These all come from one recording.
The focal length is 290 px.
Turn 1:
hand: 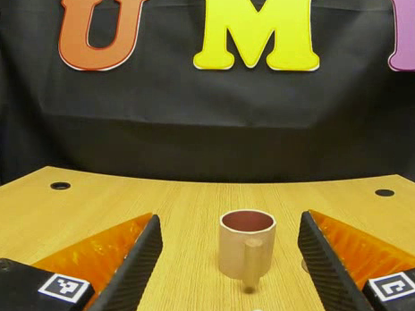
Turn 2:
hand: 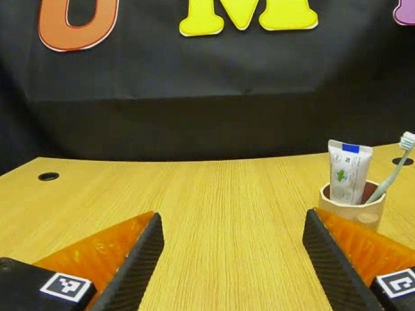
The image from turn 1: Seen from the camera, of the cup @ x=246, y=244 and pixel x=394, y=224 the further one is pixel x=394, y=224.
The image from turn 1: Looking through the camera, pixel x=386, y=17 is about 0.588 m away.
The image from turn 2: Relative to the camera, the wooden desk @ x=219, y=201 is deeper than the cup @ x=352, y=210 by 0.159 m.
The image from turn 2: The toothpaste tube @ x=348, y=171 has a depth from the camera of 0.293 m.
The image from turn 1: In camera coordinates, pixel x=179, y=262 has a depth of 0.394 m.
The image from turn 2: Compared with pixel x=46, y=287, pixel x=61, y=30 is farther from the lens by 0.544 m.
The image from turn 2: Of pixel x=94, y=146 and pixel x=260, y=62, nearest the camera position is pixel x=260, y=62.
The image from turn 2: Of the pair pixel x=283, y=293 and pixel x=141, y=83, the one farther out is pixel x=141, y=83.
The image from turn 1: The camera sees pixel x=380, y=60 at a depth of 0.621 m.
